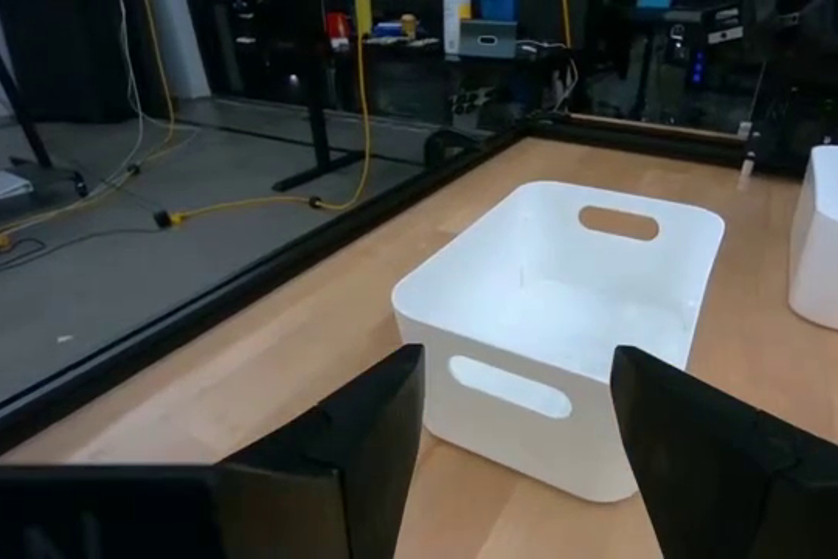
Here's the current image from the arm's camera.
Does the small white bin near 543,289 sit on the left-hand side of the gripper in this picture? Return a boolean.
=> false
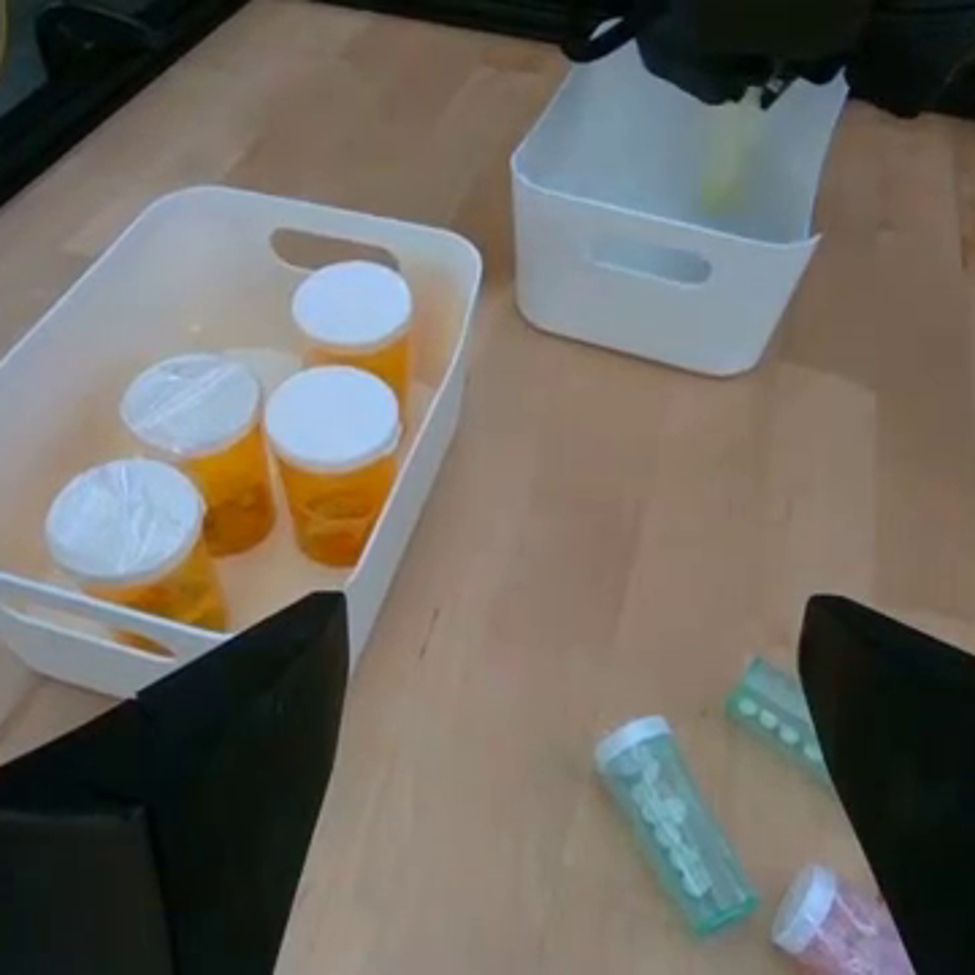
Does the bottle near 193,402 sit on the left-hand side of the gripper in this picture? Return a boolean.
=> true
